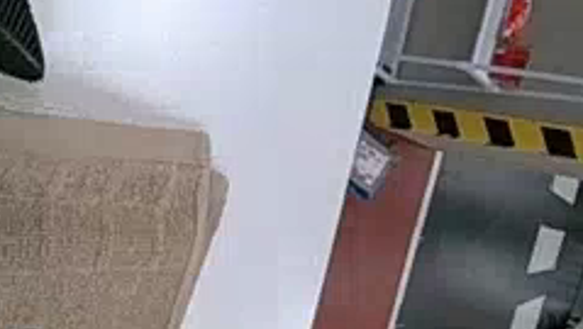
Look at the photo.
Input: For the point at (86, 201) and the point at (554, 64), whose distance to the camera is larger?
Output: point at (554, 64)
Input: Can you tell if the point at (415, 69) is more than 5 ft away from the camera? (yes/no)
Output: yes
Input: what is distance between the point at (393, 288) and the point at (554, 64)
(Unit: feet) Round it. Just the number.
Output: 5
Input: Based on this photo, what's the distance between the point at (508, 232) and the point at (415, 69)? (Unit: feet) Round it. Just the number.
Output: 10
